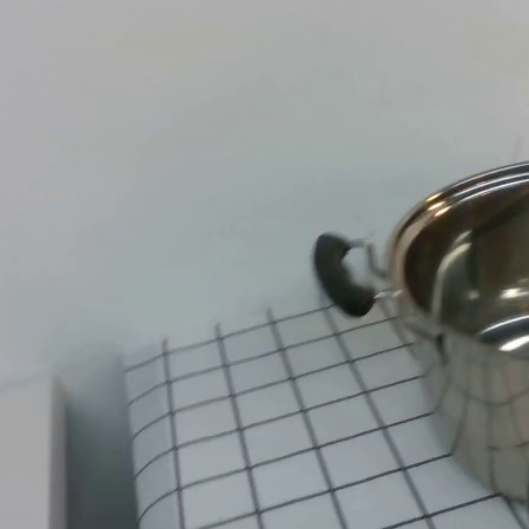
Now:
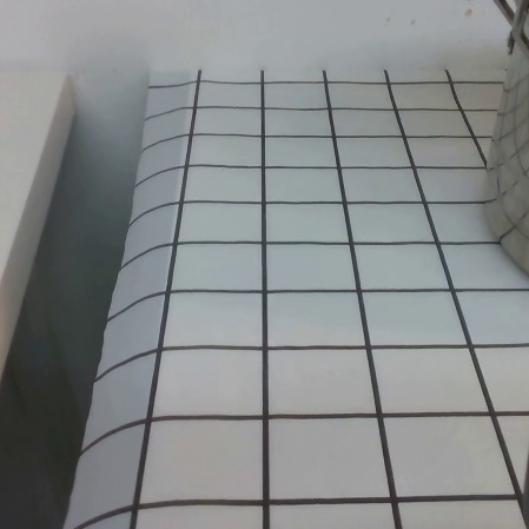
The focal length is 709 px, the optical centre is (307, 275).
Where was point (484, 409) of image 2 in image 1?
out of view
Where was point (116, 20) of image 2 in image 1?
[84, 322]
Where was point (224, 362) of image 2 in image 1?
out of view
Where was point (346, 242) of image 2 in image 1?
[327, 489]
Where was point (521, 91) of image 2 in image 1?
[426, 348]
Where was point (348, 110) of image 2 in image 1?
[298, 346]
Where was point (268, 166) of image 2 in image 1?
[244, 427]
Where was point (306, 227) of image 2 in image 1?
[290, 484]
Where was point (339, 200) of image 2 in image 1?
[311, 447]
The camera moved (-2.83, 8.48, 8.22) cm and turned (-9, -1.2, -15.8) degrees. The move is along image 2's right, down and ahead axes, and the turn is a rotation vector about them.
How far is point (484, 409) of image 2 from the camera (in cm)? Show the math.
In image 1: out of view, so can't triangulate
Depth ~ 31.4 cm
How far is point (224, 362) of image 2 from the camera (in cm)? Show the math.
In image 1: out of view, so can't triangulate
Depth ~ 33.0 cm
